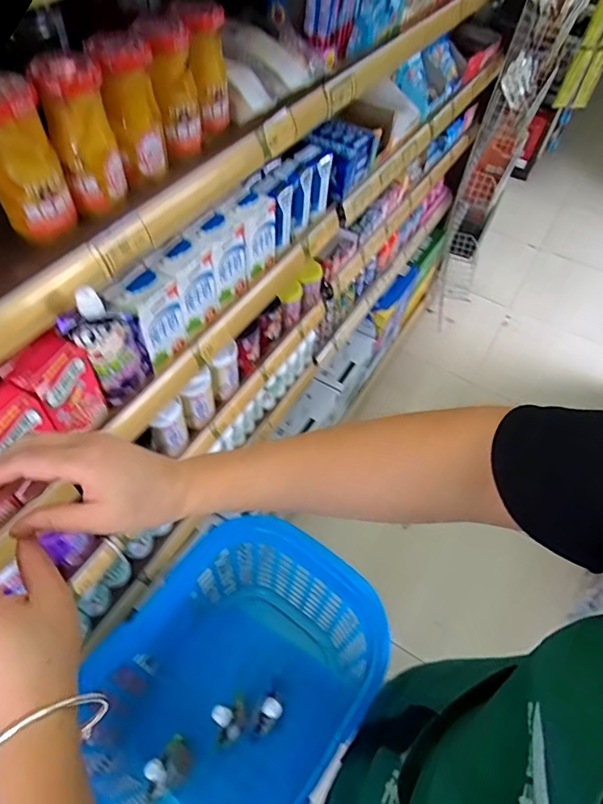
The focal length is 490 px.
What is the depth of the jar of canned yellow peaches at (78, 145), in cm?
44.8
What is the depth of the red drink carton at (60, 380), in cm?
51.3
